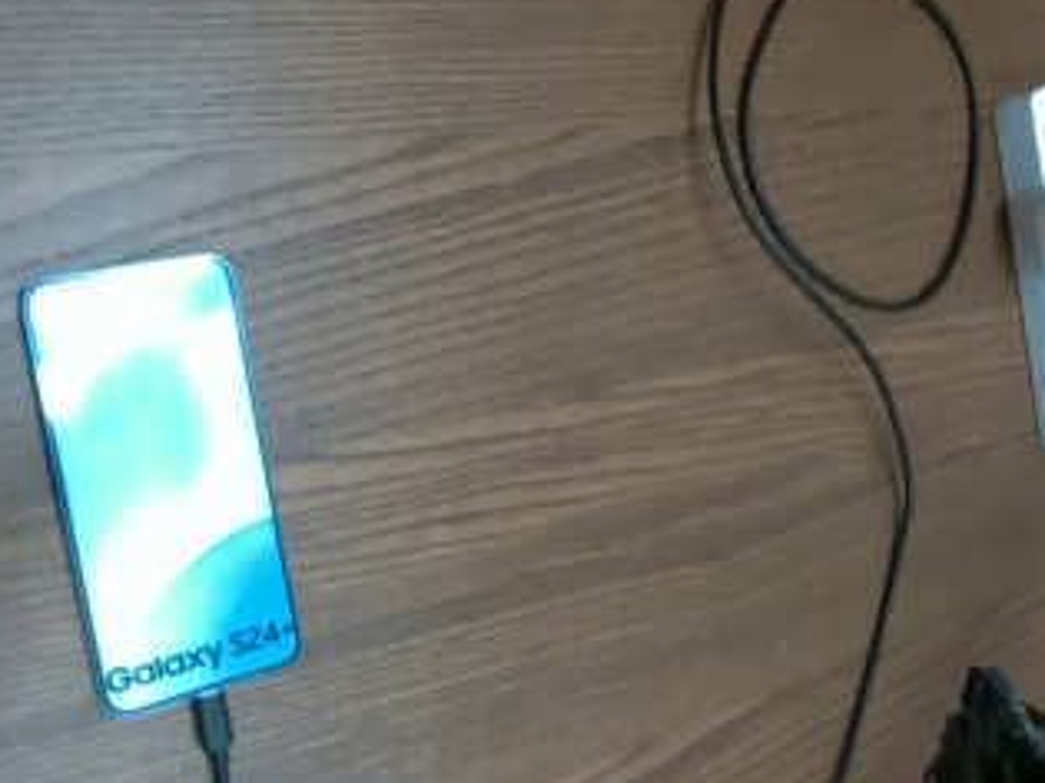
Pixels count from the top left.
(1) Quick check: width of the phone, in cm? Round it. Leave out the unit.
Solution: 7
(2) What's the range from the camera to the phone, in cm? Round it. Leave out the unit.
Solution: 39
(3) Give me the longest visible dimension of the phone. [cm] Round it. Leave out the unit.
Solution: 16
